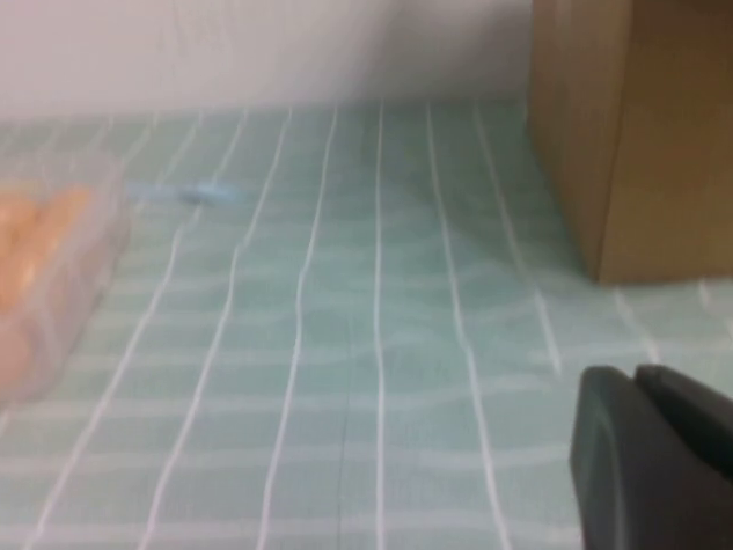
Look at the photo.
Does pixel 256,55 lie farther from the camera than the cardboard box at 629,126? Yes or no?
yes
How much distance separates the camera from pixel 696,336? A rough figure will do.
That's 0.37m.
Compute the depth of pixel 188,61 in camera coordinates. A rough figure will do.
0.70m from the camera.
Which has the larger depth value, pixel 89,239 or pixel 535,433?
That's pixel 89,239.
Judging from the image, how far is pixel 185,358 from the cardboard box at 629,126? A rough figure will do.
roughly 0.26m
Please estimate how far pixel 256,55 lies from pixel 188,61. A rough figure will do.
They're about 0.07m apart.
